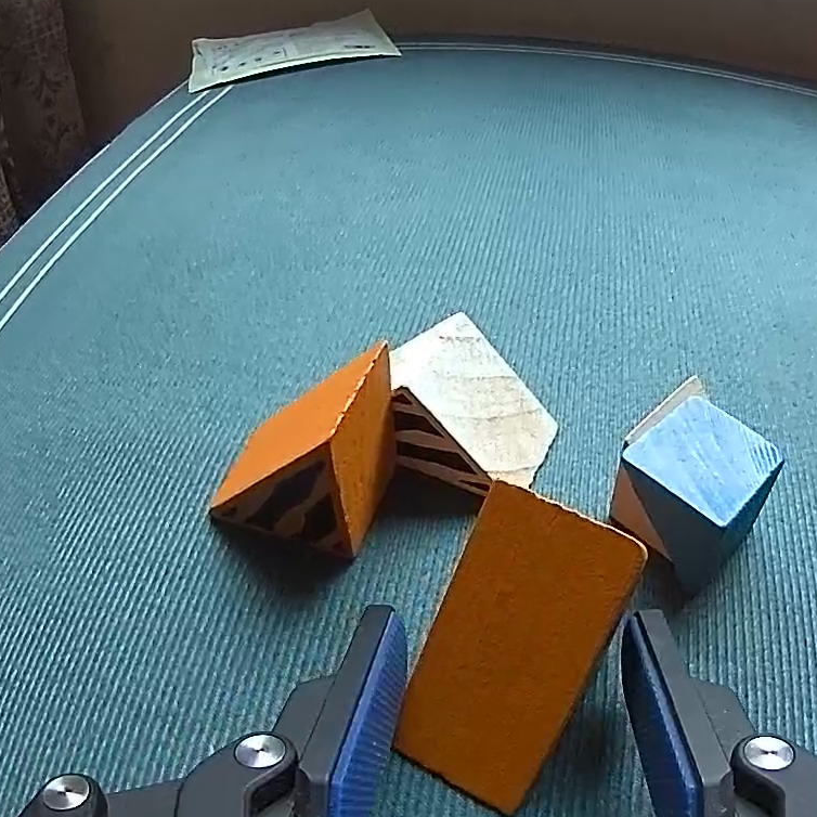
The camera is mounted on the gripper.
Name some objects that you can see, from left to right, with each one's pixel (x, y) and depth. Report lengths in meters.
paper sheet: [218, 61]; 0.388 m
orange wooden block: [316, 472]; 0.127 m
natural wood block: [462, 416]; 0.156 m
orange wooden block: [537, 588]; 0.108 m
blue wooden block: [692, 483]; 0.136 m

